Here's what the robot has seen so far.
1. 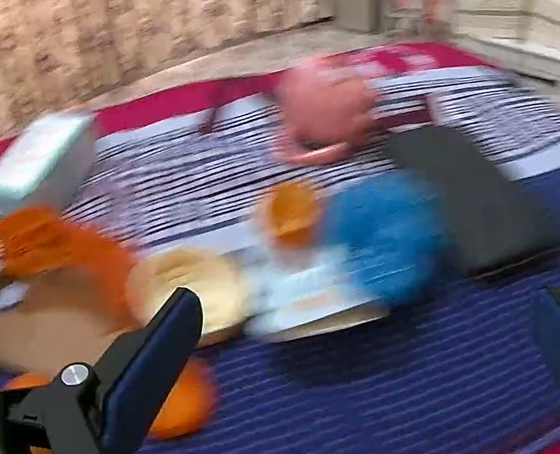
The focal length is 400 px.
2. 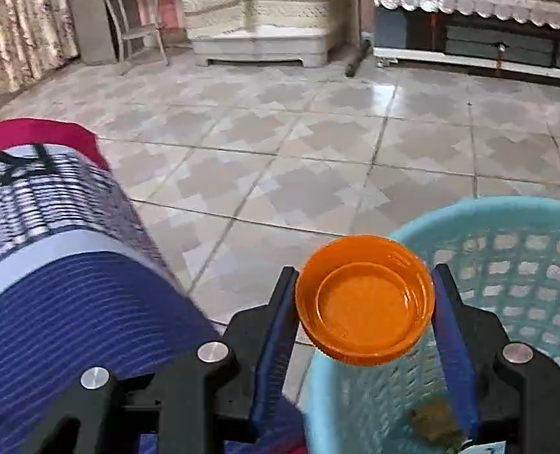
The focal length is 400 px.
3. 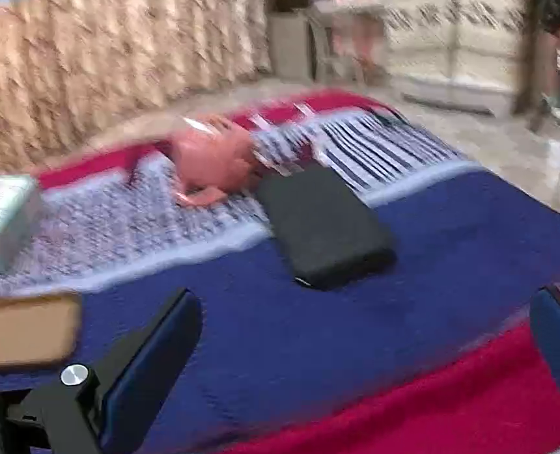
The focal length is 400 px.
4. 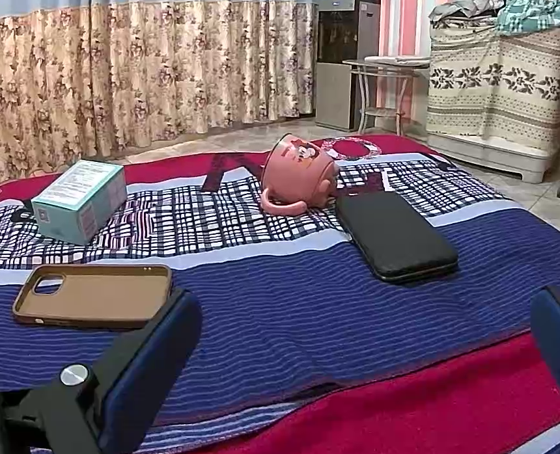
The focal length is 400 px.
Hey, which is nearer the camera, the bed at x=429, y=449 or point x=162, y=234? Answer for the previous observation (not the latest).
the bed at x=429, y=449
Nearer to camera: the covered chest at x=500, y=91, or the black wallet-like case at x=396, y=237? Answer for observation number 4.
the black wallet-like case
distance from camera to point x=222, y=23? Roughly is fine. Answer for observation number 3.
103in
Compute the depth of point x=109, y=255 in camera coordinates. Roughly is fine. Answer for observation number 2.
10in
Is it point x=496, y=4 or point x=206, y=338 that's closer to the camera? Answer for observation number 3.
point x=206, y=338
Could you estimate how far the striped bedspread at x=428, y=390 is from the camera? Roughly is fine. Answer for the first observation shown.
7in
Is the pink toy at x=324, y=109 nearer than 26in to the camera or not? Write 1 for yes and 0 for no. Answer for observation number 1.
1
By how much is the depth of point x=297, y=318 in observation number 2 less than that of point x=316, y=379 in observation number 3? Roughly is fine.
4in
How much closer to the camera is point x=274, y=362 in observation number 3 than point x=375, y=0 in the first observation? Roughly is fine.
82in
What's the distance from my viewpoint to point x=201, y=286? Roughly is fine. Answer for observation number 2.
35in
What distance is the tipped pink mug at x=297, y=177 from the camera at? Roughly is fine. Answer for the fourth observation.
17in
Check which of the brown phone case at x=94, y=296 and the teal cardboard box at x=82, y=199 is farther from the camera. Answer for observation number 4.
the teal cardboard box
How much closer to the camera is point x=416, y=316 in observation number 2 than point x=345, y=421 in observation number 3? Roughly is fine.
3in
